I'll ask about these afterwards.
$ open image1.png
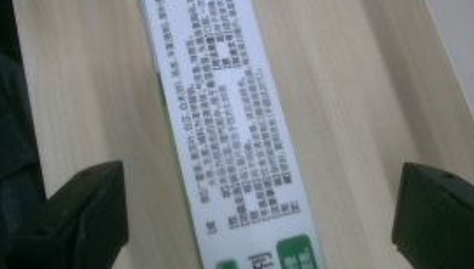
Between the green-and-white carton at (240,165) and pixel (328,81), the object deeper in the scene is pixel (328,81).
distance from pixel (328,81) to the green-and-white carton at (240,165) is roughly 12.6 cm
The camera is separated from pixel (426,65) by 20.6 cm.
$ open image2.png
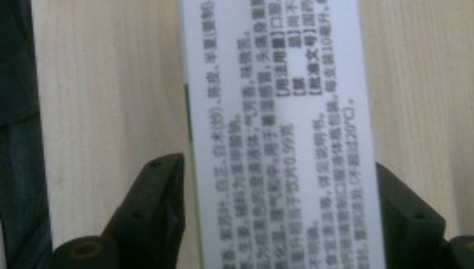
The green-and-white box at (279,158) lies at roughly 4.8 cm from the camera.
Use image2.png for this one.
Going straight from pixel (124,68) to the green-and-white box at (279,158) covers 11.7 cm.
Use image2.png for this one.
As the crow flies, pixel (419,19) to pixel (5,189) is 24.1 cm.
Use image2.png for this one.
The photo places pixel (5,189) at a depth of 22.8 cm.
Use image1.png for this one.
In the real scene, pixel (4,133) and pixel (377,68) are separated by 24.2 cm, point to point.
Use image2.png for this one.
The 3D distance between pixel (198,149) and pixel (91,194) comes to 11.4 cm.
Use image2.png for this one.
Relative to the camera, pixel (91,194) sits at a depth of 14.7 cm.
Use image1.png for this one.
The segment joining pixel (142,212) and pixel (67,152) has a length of 4.5 cm.
